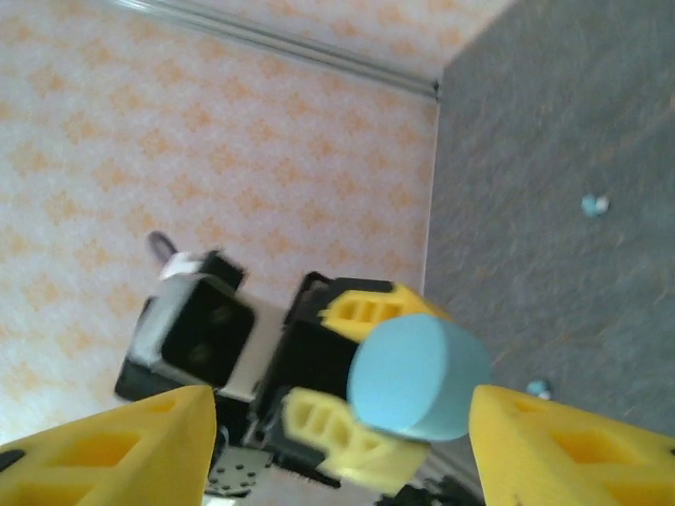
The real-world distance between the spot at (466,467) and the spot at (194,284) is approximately 56.1 centimetres.
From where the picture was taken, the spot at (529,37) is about 59.9 centimetres away.
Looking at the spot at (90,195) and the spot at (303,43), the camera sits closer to the spot at (90,195).
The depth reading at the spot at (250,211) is 79.0 centimetres.
